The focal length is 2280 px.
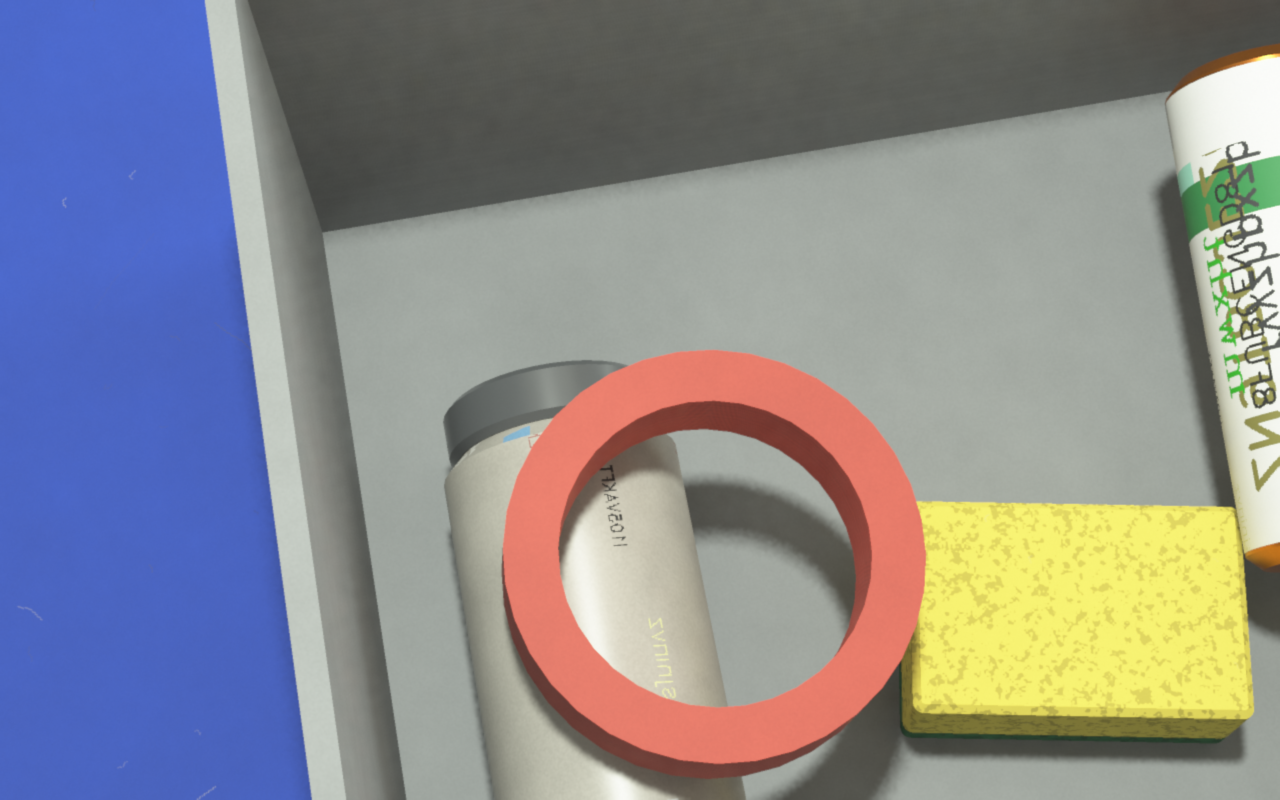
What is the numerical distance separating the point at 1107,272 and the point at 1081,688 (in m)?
0.138

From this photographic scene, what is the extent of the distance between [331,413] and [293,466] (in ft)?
0.373

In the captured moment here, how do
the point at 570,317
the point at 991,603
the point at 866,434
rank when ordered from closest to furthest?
the point at 866,434 < the point at 991,603 < the point at 570,317

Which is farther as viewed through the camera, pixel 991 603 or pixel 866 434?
pixel 991 603

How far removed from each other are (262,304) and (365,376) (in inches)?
6.82

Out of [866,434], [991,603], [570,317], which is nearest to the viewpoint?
[866,434]

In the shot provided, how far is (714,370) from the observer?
563 mm

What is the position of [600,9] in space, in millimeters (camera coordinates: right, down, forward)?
(-10, -99, 580)

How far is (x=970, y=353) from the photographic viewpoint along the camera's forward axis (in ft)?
2.164

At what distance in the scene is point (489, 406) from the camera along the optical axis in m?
0.595

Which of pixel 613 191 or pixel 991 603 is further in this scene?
pixel 613 191

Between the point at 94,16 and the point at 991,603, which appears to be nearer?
the point at 991,603

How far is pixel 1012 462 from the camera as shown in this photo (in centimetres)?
64.8

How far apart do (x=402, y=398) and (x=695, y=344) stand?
86 millimetres

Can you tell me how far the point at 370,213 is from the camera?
2.187 ft

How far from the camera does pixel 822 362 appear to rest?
0.659 metres

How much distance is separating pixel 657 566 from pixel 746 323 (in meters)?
0.109

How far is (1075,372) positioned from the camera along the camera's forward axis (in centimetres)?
65.8

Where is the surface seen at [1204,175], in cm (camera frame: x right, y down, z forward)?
(14.9, -5.9, 60.2)

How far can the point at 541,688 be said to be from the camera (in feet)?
1.820

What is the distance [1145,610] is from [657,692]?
0.134m

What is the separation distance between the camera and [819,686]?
540mm

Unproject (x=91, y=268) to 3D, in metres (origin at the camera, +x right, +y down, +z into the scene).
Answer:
(-0.162, -0.039, 0.672)
